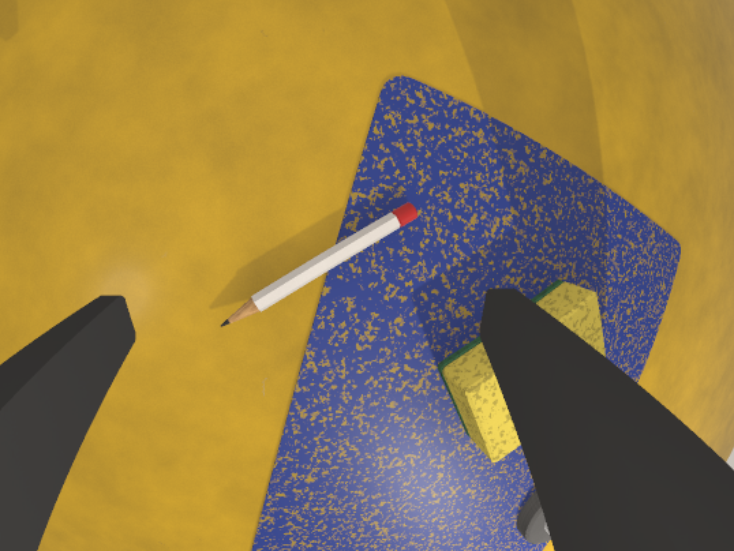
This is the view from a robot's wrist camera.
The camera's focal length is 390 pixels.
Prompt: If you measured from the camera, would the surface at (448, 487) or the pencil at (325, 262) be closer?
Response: the pencil at (325, 262)

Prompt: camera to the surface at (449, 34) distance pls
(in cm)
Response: approx. 20.1 cm

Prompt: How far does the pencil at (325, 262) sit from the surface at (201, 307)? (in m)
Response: approx. 0.070 m

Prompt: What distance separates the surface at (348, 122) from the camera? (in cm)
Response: approx. 19.6 cm

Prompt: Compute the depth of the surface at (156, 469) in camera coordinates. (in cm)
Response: approx. 20.1 cm

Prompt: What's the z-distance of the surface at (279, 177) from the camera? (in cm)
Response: approx. 19.1 cm

